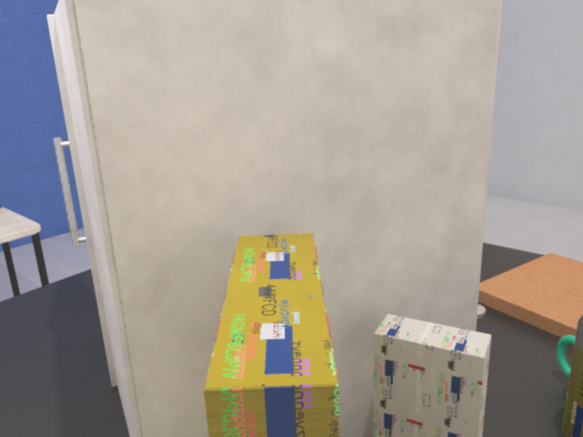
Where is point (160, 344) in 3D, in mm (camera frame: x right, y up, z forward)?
(-115, -110, 453)

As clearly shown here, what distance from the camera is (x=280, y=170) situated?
457 millimetres

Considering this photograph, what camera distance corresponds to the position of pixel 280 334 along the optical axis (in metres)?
0.267

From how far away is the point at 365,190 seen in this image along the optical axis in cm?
50.1

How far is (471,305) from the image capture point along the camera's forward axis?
0.608m

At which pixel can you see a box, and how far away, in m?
(551, 292), 0.869 m

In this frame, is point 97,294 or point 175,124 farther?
point 97,294

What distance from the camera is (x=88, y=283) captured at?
1.029m

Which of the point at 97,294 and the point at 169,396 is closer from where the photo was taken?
the point at 169,396

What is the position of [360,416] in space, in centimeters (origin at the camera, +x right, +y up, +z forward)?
(7.6, -22.0, 58.1)

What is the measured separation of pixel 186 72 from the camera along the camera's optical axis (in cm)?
40.0

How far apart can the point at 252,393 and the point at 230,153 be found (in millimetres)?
246

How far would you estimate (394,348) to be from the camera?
0.485 metres

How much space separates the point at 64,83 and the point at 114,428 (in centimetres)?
41.1

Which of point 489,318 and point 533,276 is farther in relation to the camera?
point 533,276

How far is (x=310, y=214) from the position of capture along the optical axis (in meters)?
0.482

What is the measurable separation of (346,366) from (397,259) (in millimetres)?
125

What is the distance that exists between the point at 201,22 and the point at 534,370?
24.23 inches
